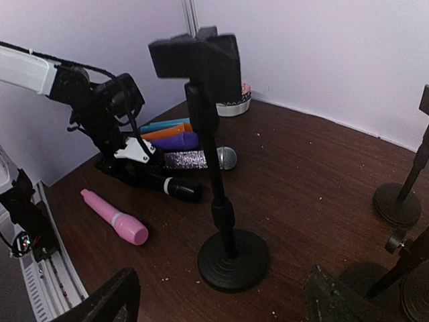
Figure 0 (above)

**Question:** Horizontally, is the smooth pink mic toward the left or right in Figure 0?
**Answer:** left

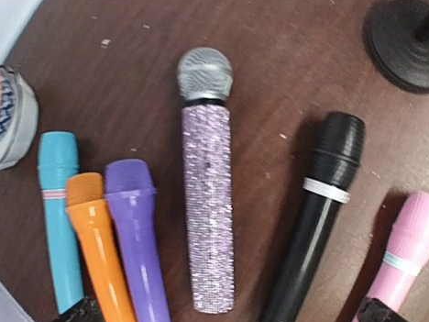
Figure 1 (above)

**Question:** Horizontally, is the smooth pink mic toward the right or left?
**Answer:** right

